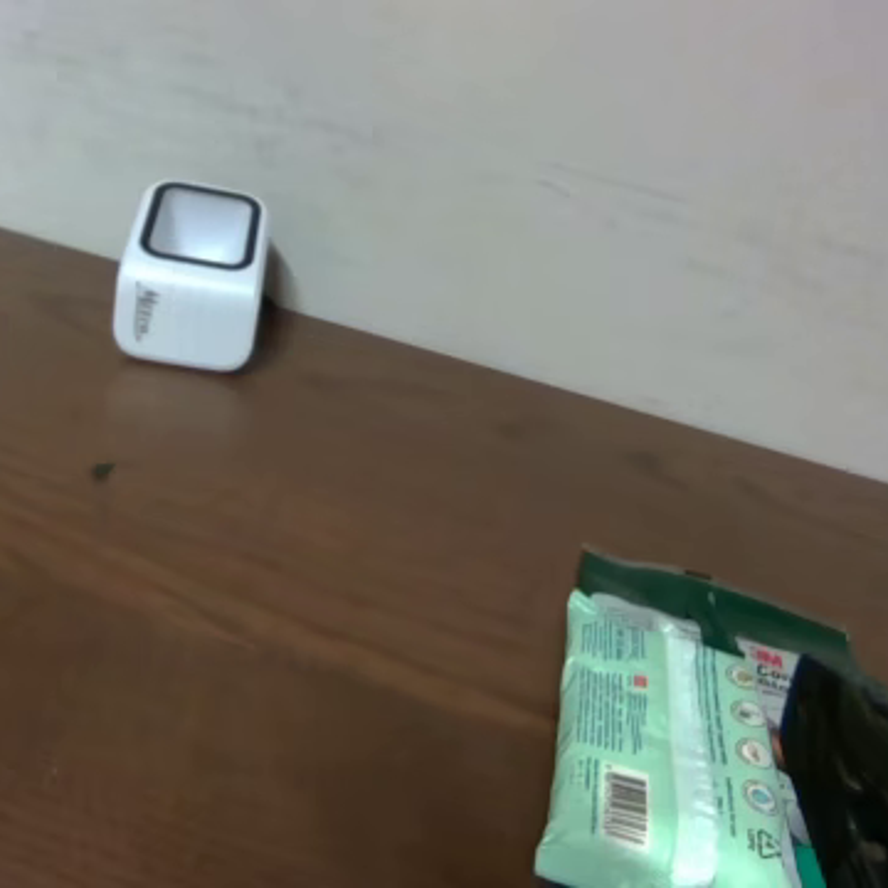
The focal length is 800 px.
side-to-side offset of the pale green wipes pack from fingertips
(in centimeters) Use a full sentence. -> Taken left-right from the claw, the pale green wipes pack is located 9.9 cm to the right.
Would the hand remain short of the barcode following a 20 cm forward move along its axis? -> No.
Align with the barcode: left or right? Use a full sentence. -> Relative to my fingers, the barcode is on my right.
Compute the depth of the pale green wipes pack in camera coordinates. (in centimeters) Use a full sentence. -> From the lens, the pale green wipes pack is about 26.4 cm away.
